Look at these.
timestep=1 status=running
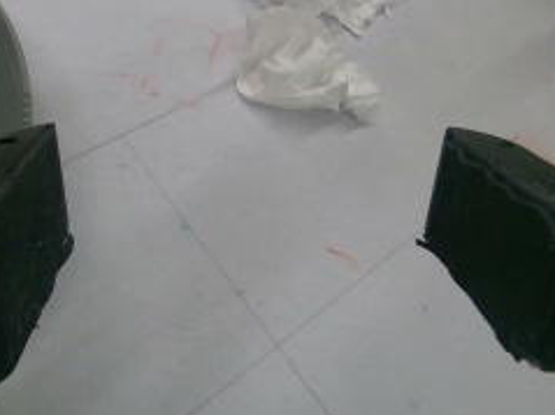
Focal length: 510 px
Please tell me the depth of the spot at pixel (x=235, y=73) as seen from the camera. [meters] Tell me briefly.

It's roughly 0.208m from the lens.

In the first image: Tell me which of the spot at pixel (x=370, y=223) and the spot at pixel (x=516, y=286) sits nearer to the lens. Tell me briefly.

Should be the spot at pixel (x=516, y=286).

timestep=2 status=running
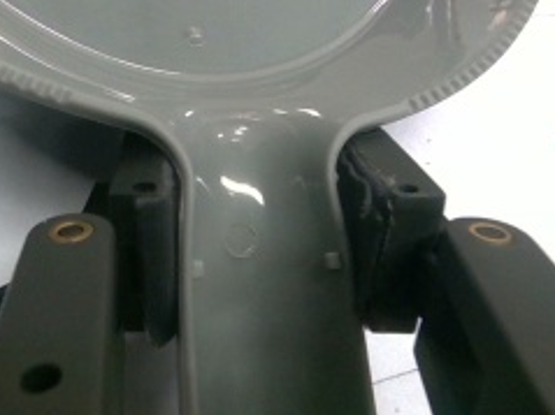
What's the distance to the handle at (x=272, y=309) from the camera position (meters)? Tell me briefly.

It's 0.086m away.

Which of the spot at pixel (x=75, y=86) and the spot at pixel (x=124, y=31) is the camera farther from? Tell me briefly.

It would be the spot at pixel (x=124, y=31).

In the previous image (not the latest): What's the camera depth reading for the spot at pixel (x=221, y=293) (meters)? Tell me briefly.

Depth: 0.163m.

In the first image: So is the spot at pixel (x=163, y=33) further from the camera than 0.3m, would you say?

no

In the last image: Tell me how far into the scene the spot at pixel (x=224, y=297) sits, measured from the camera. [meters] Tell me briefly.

Somewhere near 0.085m.

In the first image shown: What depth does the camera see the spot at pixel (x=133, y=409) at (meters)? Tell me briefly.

0.139m.

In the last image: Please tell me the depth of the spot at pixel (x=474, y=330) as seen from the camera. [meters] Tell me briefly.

About 0.069m from the camera.

